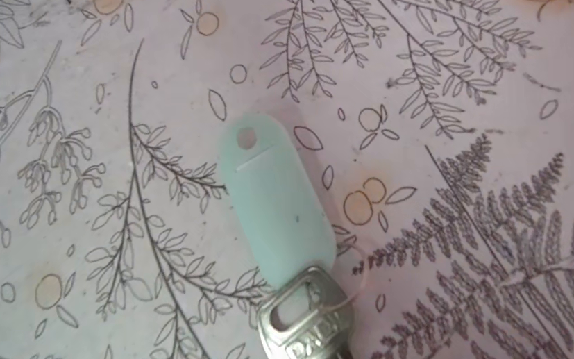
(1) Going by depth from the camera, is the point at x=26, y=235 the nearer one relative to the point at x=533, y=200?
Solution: no
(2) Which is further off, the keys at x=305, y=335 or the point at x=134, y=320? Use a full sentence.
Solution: Between the keys at x=305, y=335 and the point at x=134, y=320, the greater distance from the camera belongs to the point at x=134, y=320.
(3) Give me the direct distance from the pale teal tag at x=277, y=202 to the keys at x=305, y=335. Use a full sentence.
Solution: The distance separating the pale teal tag at x=277, y=202 and the keys at x=305, y=335 is roughly 31 millimeters.
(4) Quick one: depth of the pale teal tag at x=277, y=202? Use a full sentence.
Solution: The camera depth at the pale teal tag at x=277, y=202 is 123 millimeters.
